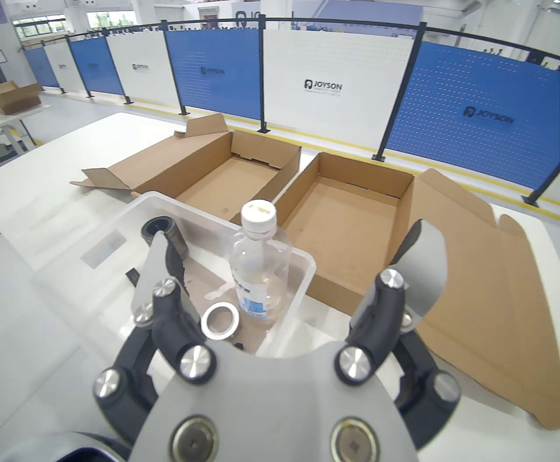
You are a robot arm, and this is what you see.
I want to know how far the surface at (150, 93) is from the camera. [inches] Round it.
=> 131 inches
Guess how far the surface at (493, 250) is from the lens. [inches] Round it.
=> 14 inches
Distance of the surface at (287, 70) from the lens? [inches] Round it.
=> 80 inches
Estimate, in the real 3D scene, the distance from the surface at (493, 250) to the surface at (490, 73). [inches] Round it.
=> 64 inches
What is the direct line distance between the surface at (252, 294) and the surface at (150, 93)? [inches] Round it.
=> 172 inches
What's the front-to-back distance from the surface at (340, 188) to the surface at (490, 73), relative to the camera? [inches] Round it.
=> 27 inches
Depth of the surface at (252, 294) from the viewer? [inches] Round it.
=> 9 inches
